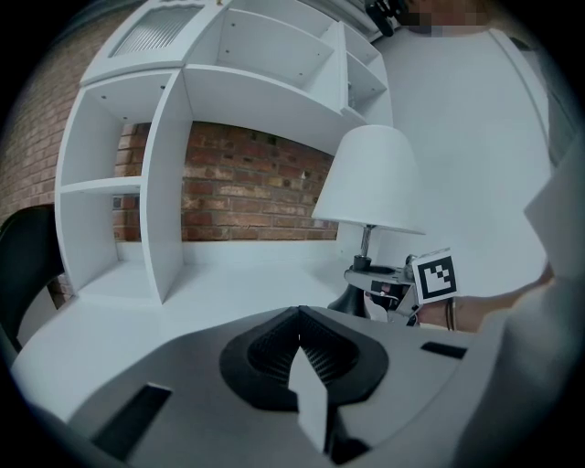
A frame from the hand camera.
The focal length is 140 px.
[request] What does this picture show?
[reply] A wide-angle view over a gripper shows a white desk with shelves, a lamp with a white shade, and a brick wall behind.
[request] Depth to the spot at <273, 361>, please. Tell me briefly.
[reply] About 7cm.
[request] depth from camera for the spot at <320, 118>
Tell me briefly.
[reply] Around 33cm.
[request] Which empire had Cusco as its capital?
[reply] Cusco was the capital of the Inca Empire.
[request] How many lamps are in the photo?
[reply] There is one lamp.
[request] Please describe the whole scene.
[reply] A white desk with a white shelving unit stands in front of a brick wall, and the shelves look empty. A lamp with a white shade is on the right, near a black-and-white square marker and a person's arm. Part of a gripper fills the bottom of the view, and a black chair is partly visible on the left.
